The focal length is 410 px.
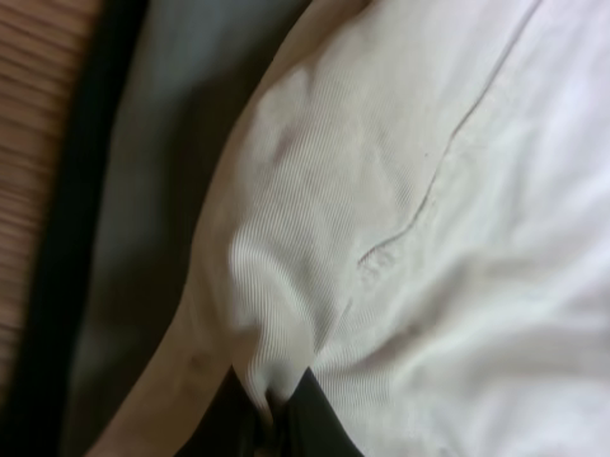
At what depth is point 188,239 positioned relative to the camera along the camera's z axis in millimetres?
145

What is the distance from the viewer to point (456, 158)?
182mm

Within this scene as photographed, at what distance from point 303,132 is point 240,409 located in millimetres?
86

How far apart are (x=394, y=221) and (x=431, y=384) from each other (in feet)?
0.25

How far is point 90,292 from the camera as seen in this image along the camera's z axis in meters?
0.14

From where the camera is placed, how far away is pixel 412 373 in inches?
7.03

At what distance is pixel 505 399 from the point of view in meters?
0.20

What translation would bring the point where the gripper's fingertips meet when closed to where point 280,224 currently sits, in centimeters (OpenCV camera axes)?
(0.1, -3.5, 1.7)

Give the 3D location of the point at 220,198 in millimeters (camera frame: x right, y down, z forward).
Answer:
(-24, -8, 115)

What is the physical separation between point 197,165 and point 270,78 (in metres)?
0.04

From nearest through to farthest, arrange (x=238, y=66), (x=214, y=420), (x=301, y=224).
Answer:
(x=214, y=420) < (x=301, y=224) < (x=238, y=66)

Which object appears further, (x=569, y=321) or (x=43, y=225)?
(x=569, y=321)

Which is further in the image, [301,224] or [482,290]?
[482,290]

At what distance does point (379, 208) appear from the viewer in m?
0.16

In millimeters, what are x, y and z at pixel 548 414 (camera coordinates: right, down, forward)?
(121, 93, 213)

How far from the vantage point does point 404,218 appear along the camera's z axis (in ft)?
0.55

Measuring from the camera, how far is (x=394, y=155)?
159mm

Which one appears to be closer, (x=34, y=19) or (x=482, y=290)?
(x=34, y=19)

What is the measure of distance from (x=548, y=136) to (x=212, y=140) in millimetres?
156

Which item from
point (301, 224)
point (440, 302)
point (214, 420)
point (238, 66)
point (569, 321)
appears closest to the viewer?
point (214, 420)

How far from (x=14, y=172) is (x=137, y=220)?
41 mm

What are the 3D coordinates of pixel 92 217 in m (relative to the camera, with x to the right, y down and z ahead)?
(-0.072, -0.004, 0.135)

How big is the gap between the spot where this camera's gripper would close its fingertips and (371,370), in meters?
0.09

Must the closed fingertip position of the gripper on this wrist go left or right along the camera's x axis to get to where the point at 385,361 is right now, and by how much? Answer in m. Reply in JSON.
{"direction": "right", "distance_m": 0.041}

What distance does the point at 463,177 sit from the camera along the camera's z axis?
183 millimetres

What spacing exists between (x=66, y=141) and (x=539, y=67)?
200 mm

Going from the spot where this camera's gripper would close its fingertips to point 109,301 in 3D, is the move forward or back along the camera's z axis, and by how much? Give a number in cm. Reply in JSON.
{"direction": "forward", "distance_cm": 4.4}
